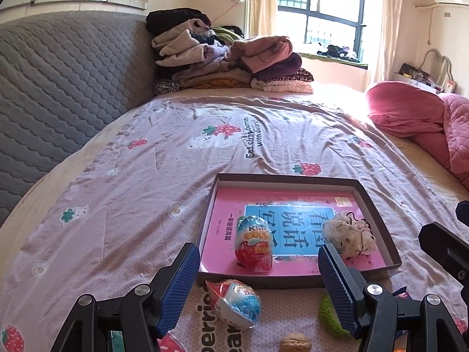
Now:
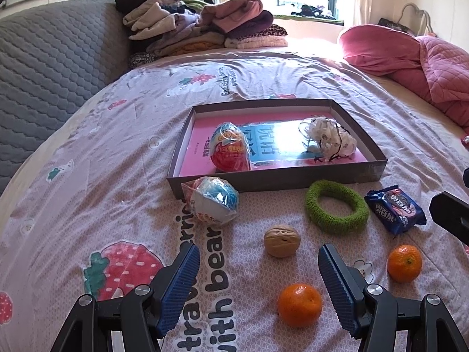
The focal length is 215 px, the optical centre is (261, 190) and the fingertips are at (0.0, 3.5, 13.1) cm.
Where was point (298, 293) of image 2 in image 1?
out of view
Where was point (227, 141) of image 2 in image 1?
[253, 241]
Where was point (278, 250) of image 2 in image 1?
out of view
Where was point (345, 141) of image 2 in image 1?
[366, 246]
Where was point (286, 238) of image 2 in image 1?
[300, 348]
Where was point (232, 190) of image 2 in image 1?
[257, 301]
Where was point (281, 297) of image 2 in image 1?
out of view
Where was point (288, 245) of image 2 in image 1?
out of view
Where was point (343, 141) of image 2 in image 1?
[365, 246]
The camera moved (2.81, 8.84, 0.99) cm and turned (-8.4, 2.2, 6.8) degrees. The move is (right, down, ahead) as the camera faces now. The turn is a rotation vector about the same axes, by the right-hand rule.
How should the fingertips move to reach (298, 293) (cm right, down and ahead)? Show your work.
Match in image 1: out of view, so can't triangulate
Depth by eye ≈ 15.9 cm
Right of the camera ≈ 3.1 cm
Down from the camera ≈ 8.4 cm
Offset = (right, down, depth) − fingertips = (3.1, 8.4, 15.9) − (0.0, 3.5, 13.1) = (3.1, 4.9, 2.8) cm
Between the fingers? no
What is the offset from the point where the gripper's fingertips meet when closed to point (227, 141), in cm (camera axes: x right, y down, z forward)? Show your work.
Match in image 1: (253, 241)
Lens distortion: small
Corrected for the turn = (253, 241) rotated by (8.4, -2.2, -6.8) degrees = (249, 210)
Disparity in y = 210 − 141 = 69 px
Pixels from centre = 210 − 190 = 20 px
Depth = (focal length × move down − pixels from centre × move ahead) ÷ disparity = (215 × 8.84 − 20 × 0.99) ÷ 69 = (1900.6 − 19.8) ÷ 69 = 1880.8 ÷ 69 = 27.3 cm
Right of the camera ≈ -4.4 cm
Down from the camera ≈ -6.4 cm
Offset = (right, down, depth) − fingertips = (-4.4, -6.4, 27.3) − (0.0, 3.5, 13.1) = (-4.4, -9.9, 14.2) cm
Between the fingers? no
